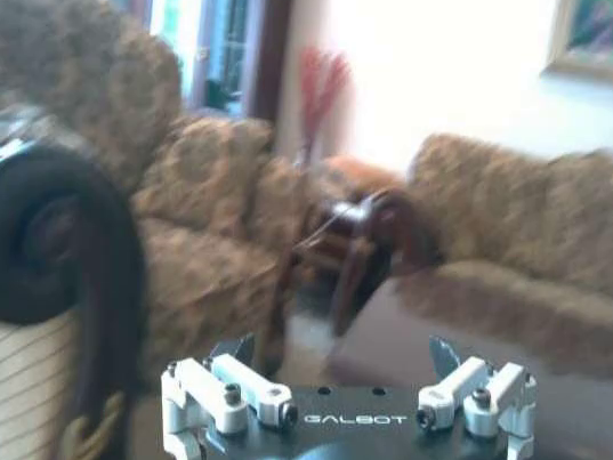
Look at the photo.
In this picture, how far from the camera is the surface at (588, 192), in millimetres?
1987mm.

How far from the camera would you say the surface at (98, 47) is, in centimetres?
127.8cm.

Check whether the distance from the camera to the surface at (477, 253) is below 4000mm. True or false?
True.

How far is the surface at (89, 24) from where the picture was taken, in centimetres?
125.0cm.

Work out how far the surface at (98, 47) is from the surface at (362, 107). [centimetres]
186.6cm.

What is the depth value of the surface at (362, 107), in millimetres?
2751mm.

